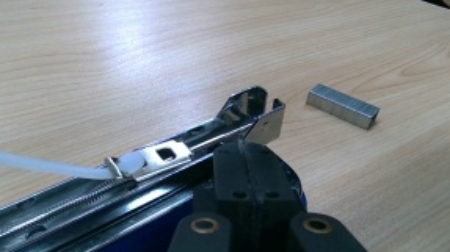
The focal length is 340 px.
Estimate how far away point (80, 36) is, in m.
0.248
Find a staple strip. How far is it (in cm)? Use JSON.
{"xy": [336, 102], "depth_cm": 18.0}
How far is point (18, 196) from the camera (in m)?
0.130
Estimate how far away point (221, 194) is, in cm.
7.6
